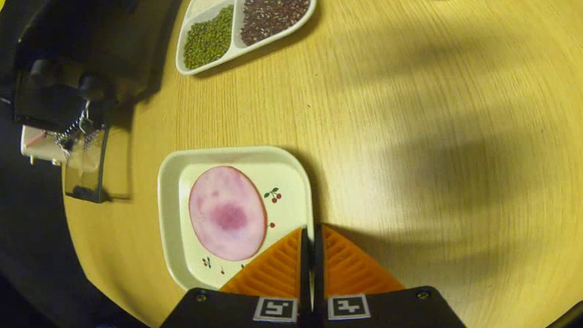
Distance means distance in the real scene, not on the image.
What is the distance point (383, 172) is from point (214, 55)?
175 millimetres

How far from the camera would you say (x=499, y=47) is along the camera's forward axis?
3.76 inches

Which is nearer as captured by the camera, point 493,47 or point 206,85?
point 493,47

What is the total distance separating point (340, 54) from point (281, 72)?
4.7 centimetres

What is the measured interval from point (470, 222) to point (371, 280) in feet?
0.237

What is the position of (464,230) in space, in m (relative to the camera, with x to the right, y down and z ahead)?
(0.097, 0.048, 0.109)

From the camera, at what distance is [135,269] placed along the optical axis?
0.878 feet

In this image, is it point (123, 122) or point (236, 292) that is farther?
point (123, 122)

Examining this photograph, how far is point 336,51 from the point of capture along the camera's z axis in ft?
0.487

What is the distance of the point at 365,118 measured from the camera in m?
0.139

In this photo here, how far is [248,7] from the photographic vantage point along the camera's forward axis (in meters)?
0.173

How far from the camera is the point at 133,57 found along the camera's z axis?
200 millimetres

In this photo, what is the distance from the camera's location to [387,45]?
0.132 meters

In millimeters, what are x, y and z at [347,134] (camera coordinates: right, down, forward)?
(34, -20, 143)

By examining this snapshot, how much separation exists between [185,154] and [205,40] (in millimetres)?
128

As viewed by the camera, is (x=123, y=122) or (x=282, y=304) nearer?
(x=282, y=304)

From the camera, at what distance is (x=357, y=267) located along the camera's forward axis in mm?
100

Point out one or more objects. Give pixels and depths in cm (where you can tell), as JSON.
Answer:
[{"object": "oven", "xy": [87, 28]}, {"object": "pink ham slice", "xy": [227, 212], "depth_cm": 17.4}, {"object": "square plate", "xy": [171, 209], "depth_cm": 19.8}]
